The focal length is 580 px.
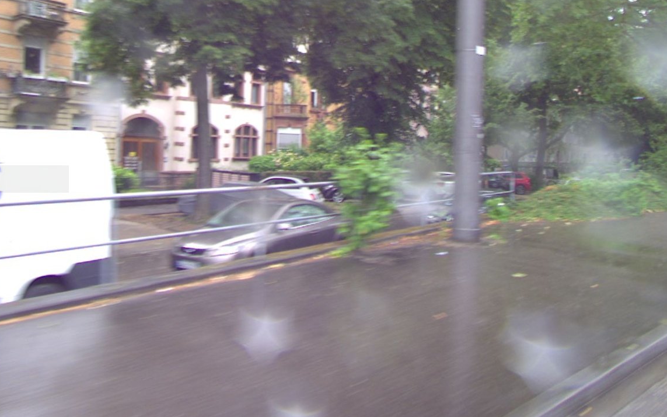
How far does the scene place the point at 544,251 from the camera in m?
8.35

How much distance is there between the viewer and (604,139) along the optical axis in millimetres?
66658

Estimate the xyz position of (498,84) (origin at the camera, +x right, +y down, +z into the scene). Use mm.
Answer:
(9676, -7125, 35811)

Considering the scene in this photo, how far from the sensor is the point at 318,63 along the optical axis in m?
22.2

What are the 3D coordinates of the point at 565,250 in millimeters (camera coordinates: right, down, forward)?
(3009, 510, 8322)

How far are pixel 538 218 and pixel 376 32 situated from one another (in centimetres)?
1105

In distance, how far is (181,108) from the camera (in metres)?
32.1

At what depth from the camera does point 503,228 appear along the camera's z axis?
10.4 m

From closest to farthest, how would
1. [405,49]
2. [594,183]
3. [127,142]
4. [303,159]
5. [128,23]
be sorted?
1. [594,183]
2. [128,23]
3. [405,49]
4. [127,142]
5. [303,159]

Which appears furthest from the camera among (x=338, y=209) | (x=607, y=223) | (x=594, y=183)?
(x=594, y=183)

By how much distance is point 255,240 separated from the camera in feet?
31.9

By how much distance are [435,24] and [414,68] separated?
9.13ft

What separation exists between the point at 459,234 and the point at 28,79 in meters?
22.2

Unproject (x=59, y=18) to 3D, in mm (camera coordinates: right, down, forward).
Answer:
(-13173, -8751, 25715)

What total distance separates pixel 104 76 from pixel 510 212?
40.8ft

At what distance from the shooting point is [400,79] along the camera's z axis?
23.2 m

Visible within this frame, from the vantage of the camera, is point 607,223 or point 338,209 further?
point 607,223

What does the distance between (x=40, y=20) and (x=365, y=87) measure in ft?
49.9

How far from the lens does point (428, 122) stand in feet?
77.4

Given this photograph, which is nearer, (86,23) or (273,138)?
(86,23)

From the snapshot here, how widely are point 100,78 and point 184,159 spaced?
15.6 m

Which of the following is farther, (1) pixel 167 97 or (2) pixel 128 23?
(1) pixel 167 97

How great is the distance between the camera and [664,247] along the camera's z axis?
29.5ft
